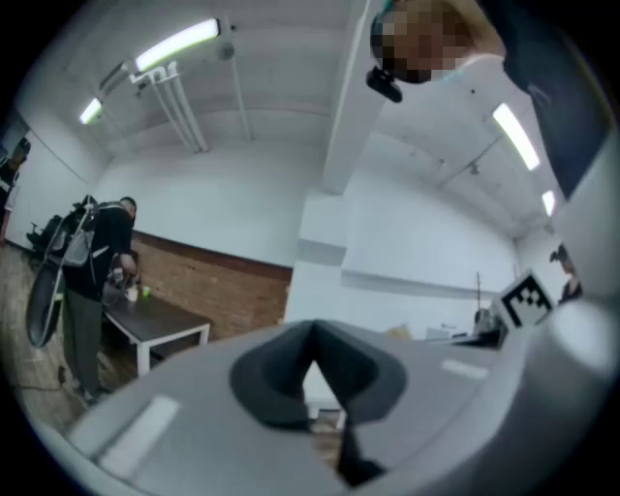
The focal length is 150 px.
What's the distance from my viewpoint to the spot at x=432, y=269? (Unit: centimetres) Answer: Approximately 139 cm.
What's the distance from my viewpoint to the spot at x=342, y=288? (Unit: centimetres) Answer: Approximately 137 cm.
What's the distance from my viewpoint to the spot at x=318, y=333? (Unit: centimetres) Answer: Approximately 10 cm.
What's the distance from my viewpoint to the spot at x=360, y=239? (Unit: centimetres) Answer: Approximately 139 cm.
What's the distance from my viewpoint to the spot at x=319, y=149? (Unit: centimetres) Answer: Approximately 178 cm.
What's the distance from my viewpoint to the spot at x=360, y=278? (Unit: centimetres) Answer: Approximately 142 cm.
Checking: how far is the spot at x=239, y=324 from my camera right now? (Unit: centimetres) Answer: That's 118 cm.
